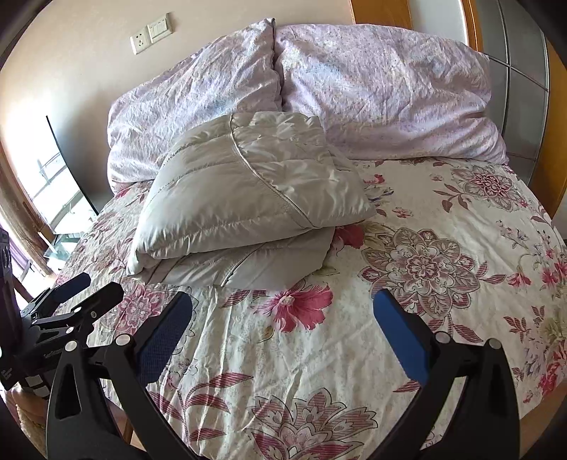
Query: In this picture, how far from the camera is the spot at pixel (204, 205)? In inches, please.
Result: 7.9 in.
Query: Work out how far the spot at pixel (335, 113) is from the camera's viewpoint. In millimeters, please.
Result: 387 mm.
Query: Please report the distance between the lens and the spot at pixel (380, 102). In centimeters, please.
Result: 34.2 cm.
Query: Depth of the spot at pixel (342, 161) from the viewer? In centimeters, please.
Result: 26.8 cm.
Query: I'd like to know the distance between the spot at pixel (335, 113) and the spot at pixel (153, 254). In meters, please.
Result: 0.400 m.
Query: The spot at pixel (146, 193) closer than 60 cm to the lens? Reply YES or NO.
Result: YES.
